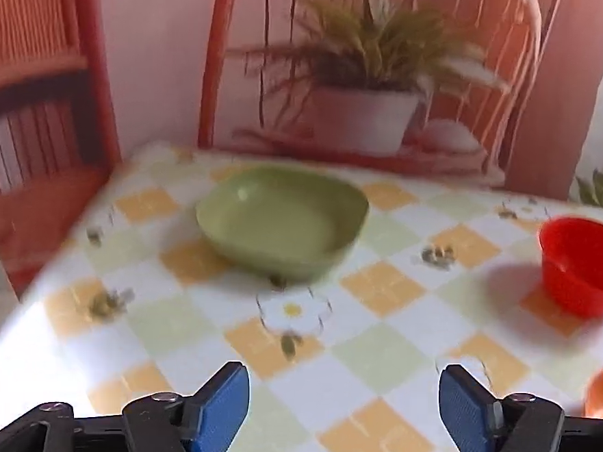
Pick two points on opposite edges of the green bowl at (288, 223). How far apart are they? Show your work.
Real span ≈ 15.0 cm
Edges: (200, 201), (355, 240)
Span in the image = √((355 - 200)² + (240 - 201)²) = 160 px
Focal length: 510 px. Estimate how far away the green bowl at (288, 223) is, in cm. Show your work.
Distance from the camera = focal length · real span / span in the image = 510 · 15.0 / 160 = 47.8 cm
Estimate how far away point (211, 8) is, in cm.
52.9
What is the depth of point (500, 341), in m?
0.404
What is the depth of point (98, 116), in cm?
60.2
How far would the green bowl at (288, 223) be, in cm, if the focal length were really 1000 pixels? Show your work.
Distance from the camera = focal length · real span / span in the image = 1000 · 15.0 / 160 = 93.8 cm
